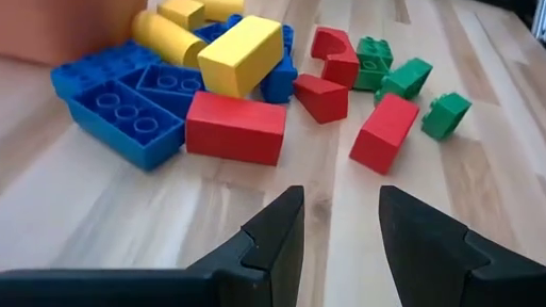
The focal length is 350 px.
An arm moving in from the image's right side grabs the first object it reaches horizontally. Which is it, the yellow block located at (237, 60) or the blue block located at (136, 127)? the yellow block
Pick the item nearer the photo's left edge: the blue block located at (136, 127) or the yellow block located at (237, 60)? the blue block
